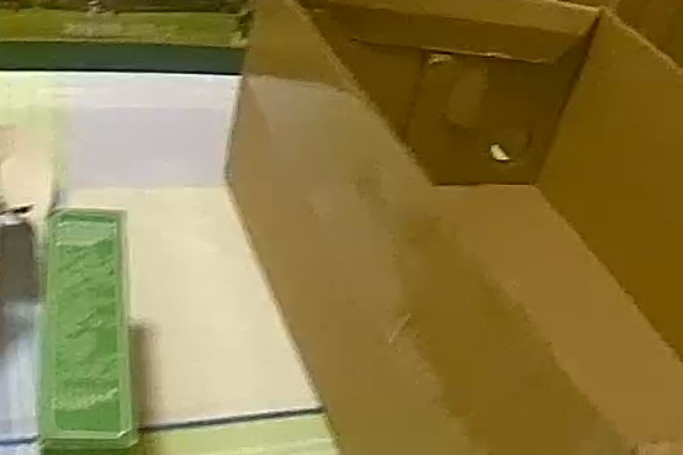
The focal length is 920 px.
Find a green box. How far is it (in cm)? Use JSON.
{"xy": [89, 442], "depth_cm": 27.1}
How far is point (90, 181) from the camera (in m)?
0.469
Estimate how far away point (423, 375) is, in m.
0.294
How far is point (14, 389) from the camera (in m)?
0.347
